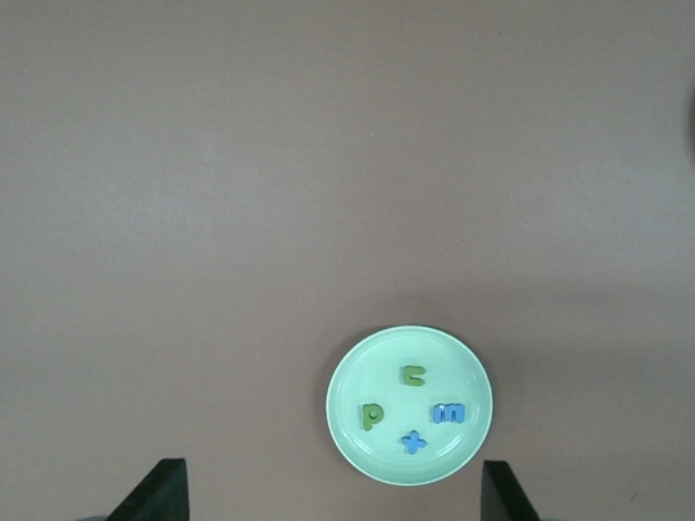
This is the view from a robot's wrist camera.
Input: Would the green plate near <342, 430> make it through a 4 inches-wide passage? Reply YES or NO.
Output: NO
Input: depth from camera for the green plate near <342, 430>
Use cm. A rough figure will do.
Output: roughly 62 centimetres
